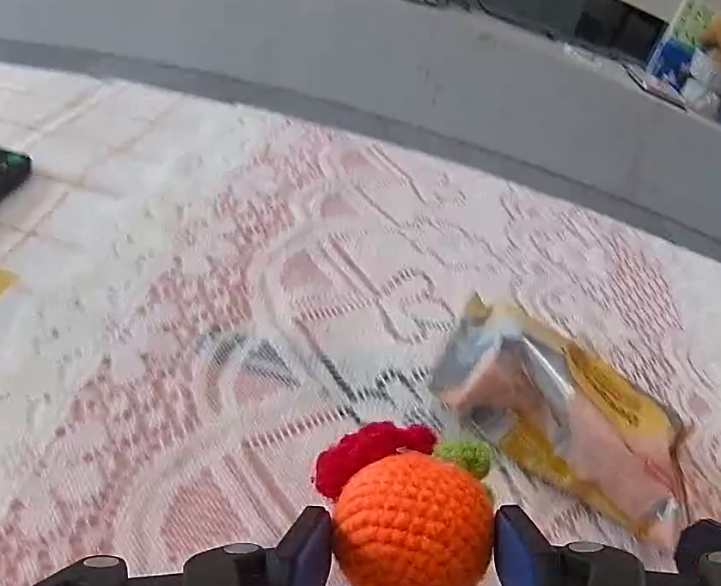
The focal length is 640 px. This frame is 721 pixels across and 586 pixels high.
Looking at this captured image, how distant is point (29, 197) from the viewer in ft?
0.997

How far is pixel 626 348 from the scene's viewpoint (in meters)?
0.320

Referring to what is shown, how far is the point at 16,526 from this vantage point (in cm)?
17.1

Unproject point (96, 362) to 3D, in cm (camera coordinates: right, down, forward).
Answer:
(-10.2, 2.4, 23.1)

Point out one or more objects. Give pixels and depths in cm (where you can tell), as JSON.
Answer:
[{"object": "orange crocheted ball", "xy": [412, 534], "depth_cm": 12.3}, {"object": "packet", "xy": [572, 422], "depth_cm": 21.4}, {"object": "lace tablecloth", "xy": [158, 329]}]

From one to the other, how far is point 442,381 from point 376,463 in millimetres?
100

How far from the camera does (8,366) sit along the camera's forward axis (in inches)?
8.61

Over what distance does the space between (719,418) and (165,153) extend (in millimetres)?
347

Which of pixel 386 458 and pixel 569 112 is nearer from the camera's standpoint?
pixel 386 458

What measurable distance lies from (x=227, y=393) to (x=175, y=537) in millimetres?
64

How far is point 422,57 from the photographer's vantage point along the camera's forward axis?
149.6 centimetres

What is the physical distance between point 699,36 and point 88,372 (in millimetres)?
1819

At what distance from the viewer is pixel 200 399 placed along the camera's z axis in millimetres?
230

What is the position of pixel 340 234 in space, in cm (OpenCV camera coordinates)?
(-1.1, -3.1, 33.6)

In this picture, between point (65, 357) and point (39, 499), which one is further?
point (65, 357)

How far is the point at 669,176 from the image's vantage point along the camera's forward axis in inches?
61.67

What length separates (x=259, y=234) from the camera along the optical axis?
1.046ft

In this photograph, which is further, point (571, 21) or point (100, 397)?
point (571, 21)
